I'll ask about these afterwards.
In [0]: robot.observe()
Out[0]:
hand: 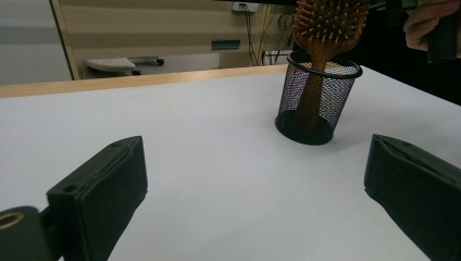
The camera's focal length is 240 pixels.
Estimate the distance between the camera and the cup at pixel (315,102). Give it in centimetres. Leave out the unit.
28.2
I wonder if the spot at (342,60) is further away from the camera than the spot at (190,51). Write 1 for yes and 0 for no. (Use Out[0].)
0
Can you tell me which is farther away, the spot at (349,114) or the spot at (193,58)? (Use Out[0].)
spot at (193,58)
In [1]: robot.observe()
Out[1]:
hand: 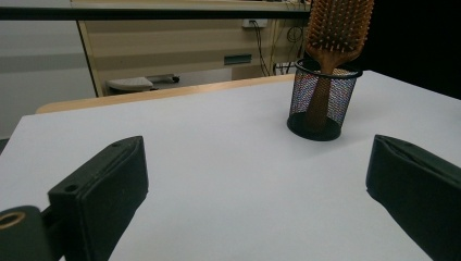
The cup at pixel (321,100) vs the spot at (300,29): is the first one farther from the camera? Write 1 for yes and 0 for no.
0
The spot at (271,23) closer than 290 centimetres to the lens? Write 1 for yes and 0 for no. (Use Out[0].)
1
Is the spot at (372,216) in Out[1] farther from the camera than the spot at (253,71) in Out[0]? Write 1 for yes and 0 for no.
0
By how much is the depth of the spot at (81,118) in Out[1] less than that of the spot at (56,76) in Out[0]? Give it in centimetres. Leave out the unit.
80.3
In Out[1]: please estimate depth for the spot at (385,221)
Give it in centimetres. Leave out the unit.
22.1
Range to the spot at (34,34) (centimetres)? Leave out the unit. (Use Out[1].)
105.4
